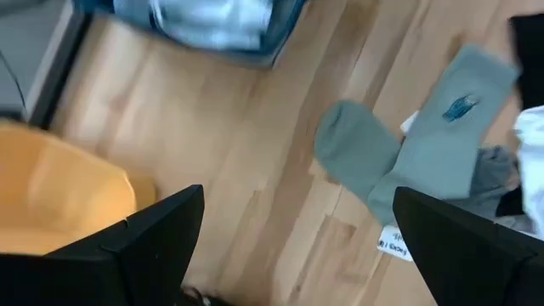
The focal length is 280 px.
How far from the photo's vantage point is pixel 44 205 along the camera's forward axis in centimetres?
38.7

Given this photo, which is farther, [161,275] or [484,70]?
[484,70]

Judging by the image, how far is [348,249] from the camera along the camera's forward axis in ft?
1.204

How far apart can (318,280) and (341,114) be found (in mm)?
226

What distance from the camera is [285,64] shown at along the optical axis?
37.1cm

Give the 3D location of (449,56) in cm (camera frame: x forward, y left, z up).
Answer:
(35.5, -22.9, 12.9)

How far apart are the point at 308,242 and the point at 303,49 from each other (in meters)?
0.260

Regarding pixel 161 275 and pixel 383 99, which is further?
pixel 383 99

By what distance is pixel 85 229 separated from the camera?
15.07 inches

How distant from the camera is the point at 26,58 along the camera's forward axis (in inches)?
15.22

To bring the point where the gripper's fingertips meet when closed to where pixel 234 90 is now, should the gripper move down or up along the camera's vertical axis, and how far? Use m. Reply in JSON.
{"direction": "up", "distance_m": 0.107}

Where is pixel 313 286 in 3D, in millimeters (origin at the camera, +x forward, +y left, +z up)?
(371, -53, -177)

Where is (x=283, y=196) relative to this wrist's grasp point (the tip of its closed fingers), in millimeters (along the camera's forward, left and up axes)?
(263, -3, -37)

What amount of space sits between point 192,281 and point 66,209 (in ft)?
0.673

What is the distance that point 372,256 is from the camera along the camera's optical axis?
1.197ft

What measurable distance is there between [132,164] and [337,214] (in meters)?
0.293

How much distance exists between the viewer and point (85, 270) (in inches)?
1.90

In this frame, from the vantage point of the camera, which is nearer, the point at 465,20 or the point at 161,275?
the point at 161,275

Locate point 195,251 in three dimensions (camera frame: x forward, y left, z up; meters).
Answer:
(0.382, 0.109, -0.134)

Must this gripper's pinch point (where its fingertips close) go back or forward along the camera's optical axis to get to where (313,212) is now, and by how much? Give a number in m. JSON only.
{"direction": "forward", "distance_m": 0.261}

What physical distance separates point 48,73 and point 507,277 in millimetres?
505

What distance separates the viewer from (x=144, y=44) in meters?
0.384

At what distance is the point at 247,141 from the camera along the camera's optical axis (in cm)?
37.5

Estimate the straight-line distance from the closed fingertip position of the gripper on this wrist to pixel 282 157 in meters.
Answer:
0.263

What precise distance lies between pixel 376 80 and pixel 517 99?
17.8 cm
